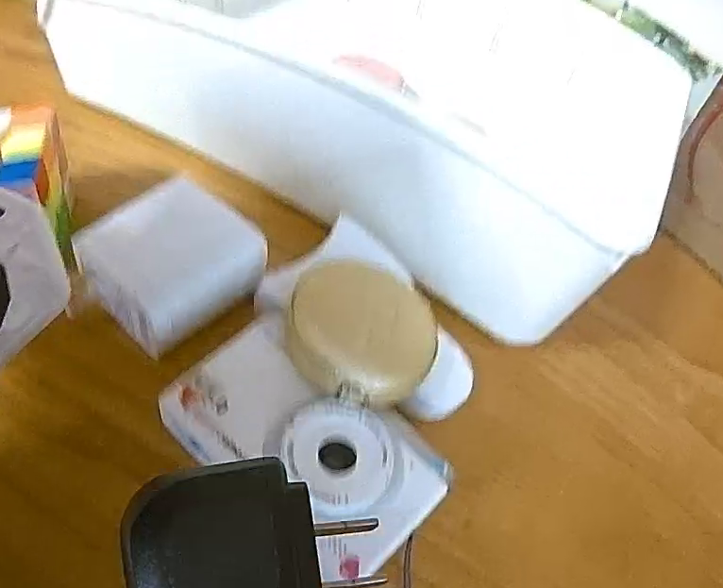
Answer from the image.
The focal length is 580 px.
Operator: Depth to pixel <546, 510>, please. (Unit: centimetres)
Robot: About 20.6cm from the camera.
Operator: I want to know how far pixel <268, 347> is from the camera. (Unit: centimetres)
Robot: I'd say 19.6cm.
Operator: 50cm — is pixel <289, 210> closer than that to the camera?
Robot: yes
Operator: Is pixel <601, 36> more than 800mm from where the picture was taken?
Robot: no
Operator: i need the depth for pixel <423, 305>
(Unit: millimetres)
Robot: It's about 205mm away.
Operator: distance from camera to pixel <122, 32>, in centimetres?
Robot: 23.2cm, roughly.
